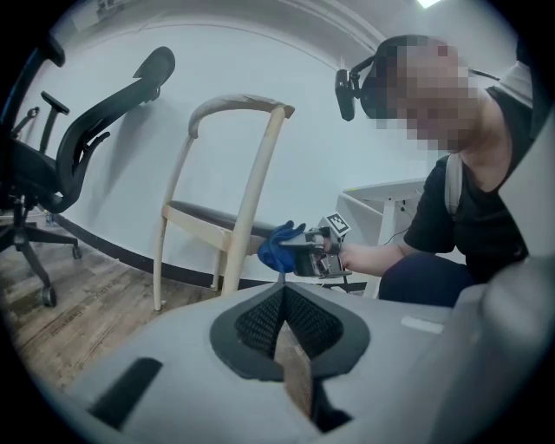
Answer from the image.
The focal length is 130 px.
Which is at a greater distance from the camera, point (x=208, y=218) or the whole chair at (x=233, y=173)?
whole chair at (x=233, y=173)

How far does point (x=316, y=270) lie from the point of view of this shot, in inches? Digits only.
11.6

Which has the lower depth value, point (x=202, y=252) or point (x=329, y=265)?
point (x=329, y=265)

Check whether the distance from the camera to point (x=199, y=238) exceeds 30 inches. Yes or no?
no

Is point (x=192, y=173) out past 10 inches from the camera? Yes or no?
yes

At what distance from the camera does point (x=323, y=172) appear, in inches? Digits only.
32.8

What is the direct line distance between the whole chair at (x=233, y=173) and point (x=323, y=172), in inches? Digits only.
22.8

